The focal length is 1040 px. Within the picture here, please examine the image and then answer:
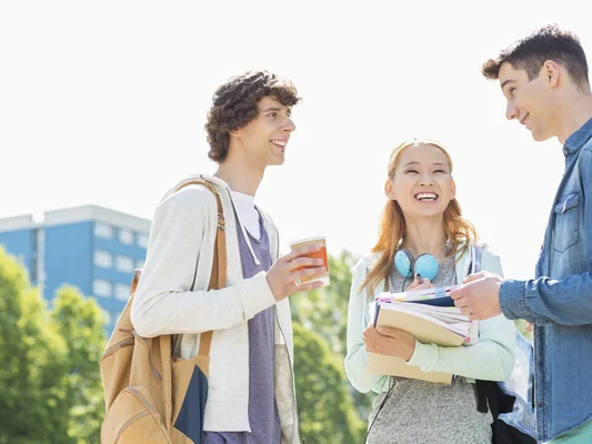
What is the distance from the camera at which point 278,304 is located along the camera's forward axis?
5138 millimetres

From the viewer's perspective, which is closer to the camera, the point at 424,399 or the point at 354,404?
the point at 424,399

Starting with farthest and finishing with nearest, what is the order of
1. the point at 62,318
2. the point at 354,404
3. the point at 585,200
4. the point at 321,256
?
the point at 354,404
the point at 62,318
the point at 321,256
the point at 585,200

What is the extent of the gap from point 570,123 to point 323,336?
37766 mm

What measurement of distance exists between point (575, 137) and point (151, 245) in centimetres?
199

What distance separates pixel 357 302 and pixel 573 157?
1.78 meters

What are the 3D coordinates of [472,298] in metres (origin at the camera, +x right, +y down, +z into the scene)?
(0.67, 0.29, 3.93)

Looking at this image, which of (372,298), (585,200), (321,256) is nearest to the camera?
(585,200)

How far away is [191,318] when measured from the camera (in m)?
4.59

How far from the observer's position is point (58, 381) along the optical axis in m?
29.8

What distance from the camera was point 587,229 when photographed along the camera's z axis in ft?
12.3

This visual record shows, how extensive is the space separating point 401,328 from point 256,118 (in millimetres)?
1286

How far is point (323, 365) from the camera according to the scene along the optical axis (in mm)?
37429

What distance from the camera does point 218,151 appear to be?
5.30 metres

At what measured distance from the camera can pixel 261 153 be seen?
17.1 ft

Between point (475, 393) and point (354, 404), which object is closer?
point (475, 393)

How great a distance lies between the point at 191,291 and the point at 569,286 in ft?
5.93

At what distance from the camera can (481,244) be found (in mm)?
5497

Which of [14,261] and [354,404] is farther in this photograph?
[354,404]

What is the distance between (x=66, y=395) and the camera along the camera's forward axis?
29.7 meters

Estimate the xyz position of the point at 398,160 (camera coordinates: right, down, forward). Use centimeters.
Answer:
(55, -33, 561)

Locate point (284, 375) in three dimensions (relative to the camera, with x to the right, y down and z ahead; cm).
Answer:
(-5, 74, 501)

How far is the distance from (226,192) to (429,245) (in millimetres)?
1249
